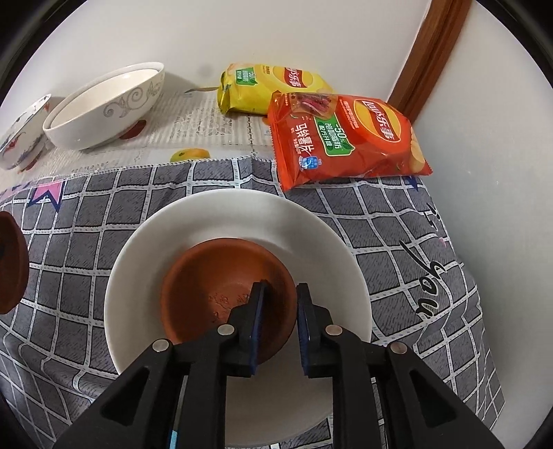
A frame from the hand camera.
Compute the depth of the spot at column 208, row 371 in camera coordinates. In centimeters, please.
5.4 cm.
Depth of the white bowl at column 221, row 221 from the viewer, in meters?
0.113 m.
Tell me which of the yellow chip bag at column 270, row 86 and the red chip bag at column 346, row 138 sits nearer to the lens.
The red chip bag.
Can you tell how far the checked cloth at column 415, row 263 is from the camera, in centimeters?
17.3 cm.
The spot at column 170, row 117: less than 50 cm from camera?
Yes.
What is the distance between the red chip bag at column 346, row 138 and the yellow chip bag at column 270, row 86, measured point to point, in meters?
0.133 m.
